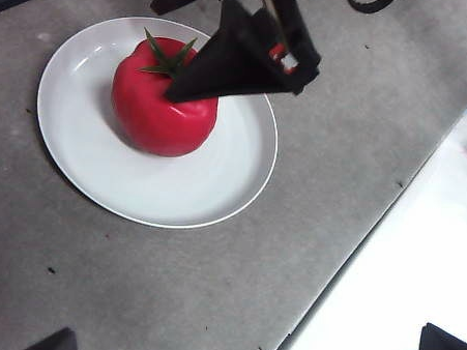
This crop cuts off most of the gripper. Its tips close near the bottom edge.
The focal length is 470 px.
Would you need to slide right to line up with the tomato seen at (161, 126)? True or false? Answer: false
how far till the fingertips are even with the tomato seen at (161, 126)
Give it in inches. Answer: ~9.0 in
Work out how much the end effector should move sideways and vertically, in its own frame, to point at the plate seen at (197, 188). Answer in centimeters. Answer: left: 4.3 cm, down: 3.2 cm
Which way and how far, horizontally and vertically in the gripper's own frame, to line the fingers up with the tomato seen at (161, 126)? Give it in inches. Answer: left: 2.5 in, up: 0.8 in
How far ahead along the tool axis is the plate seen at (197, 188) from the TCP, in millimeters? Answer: ~254 mm
